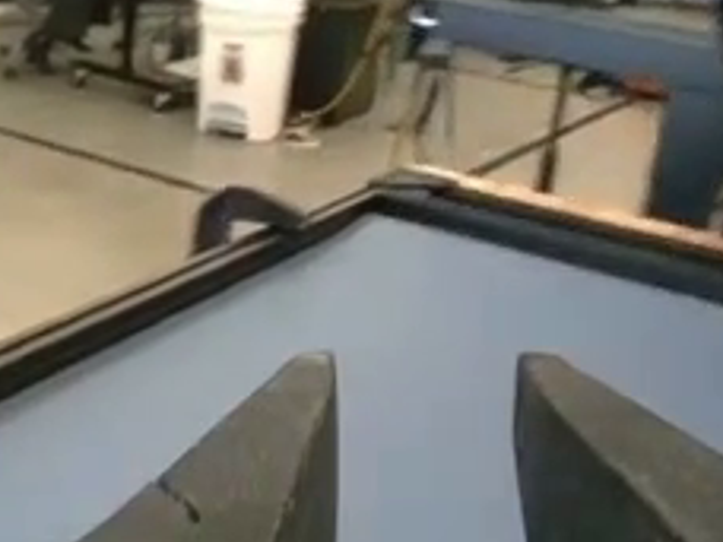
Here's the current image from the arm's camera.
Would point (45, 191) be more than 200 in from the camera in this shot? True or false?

false

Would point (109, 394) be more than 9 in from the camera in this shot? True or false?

true

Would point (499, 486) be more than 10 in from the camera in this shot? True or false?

true

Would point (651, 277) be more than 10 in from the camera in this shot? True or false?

true

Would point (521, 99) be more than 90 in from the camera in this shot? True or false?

true

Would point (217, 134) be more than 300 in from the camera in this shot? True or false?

false

